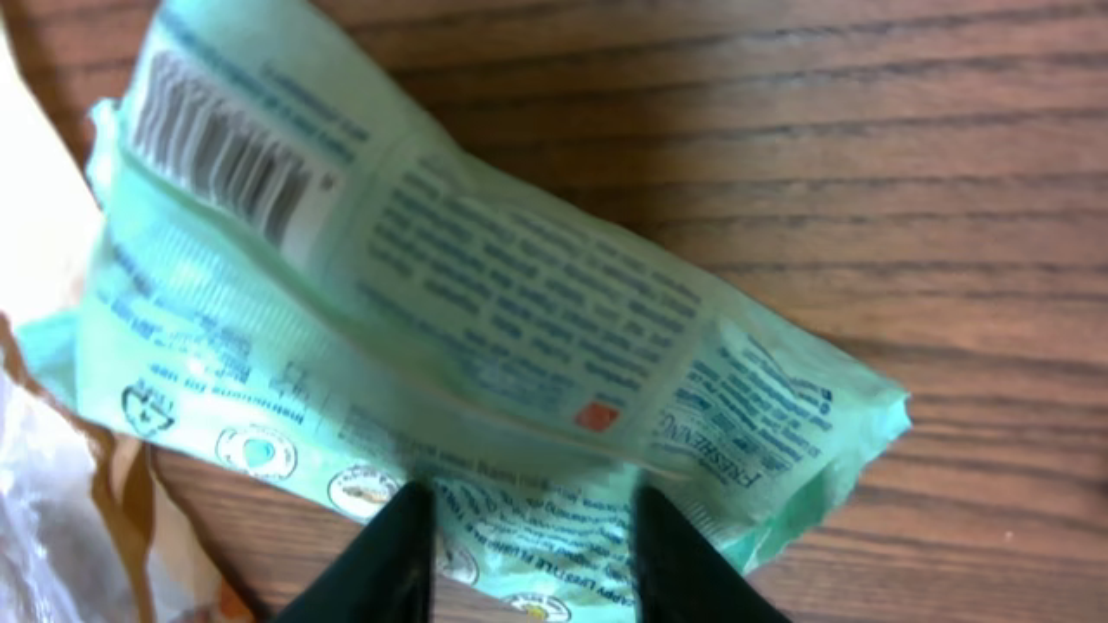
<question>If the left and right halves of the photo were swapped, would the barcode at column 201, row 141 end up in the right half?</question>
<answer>yes</answer>
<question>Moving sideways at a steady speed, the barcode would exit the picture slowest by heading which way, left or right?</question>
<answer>right</answer>
